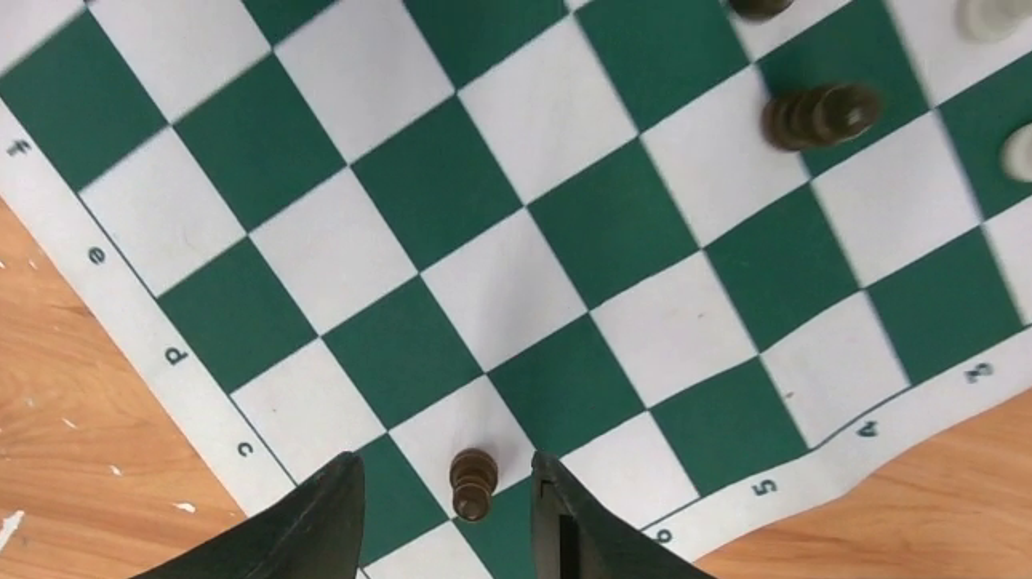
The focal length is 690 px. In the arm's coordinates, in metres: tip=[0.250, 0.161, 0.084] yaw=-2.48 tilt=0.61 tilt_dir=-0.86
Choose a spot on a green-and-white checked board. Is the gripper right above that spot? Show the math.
Green-and-white checked board: at (431, 227)
Going straight down, the gripper lands at: (462, 387)
Offset right in the image ≈ -0.009 m
Offset up in the image ≈ 0.049 m
Image right, in the arm's axes = (cos(yaw), sin(yaw)) = (cos(-2.48), sin(-2.48)) = (-0.789, -0.614)
Image up, in the arm's axes = (-sin(yaw), cos(yaw)) = (0.614, -0.789)
Move = offset right × image right + offset up × image up = -0.009 × (-0.789, -0.614) + 0.049 × (0.614, -0.789) = (0.037, -0.033) m
New position = tip + move = (0.250, 0.161) + (0.037, -0.033) = (0.287, 0.128) m
Length of the move = √(0.037² + (-0.033)²) = 0.050 m
Lined up (within 0.02 m)? 0.050 ≥ 0.02, so no
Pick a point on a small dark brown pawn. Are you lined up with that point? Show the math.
Small dark brown pawn: at (472, 472)
Going straight down, the gripper lands at: (462, 387)
Offset right in the image ≈ 0.005 m
Offset up in the image ≈ -0.025 m
Image right, in the arm's axes = (cos(yaw), sin(yaw)) = (cos(-2.48), sin(-2.48)) = (-0.789, -0.614)
Image up, in the arm's axes = (-sin(yaw), cos(yaw)) = (0.614, -0.789)
Move = offset right × image right + offset up × image up = 0.005 × (-0.789, -0.614) + (-0.025) × (0.614, -0.789) = (-0.019, 0.017) m
New position = tip + move = (0.250, 0.161) + (-0.019, 0.017) = (0.231, 0.178) m
Length of the move = √((-0.019)² + 0.017²) = 0.025 m
Lined up (within 0.02 m)? 0.025 ≥ 0.02, so no
